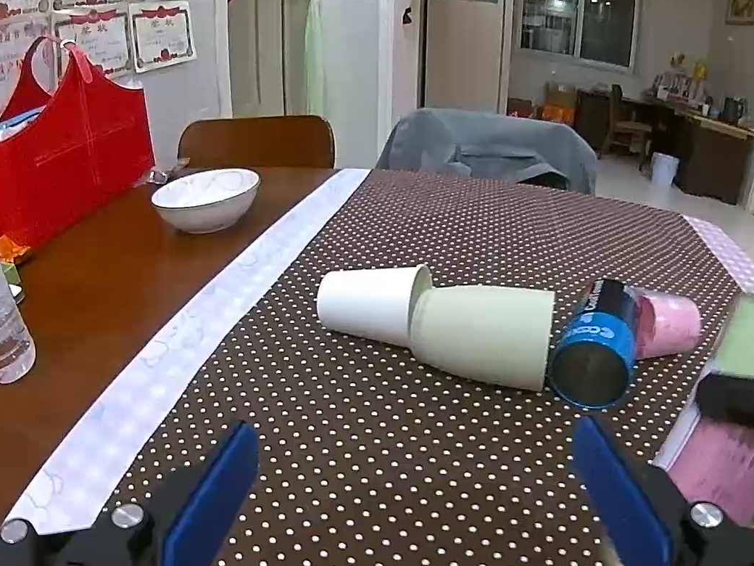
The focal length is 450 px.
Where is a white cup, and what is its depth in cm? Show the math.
Position in the image: (367, 299)
Edges: (364, 337), (379, 268)
Apparent size = √((379 - 364)² + (337 - 268)²) = 71 px
Actual size ≈ 5.9 cm
Depth = focal length · actual size / apparent size = 450 · 5.9 / 71 = 37.4 cm
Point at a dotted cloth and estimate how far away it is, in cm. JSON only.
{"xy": [410, 543], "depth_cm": 23.2}
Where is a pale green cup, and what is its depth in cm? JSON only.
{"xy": [483, 337], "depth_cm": 31.4}
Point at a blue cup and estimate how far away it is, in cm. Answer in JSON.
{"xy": [594, 346], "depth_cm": 30.1}
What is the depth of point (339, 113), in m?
2.24
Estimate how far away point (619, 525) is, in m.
0.08
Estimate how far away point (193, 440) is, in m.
0.28
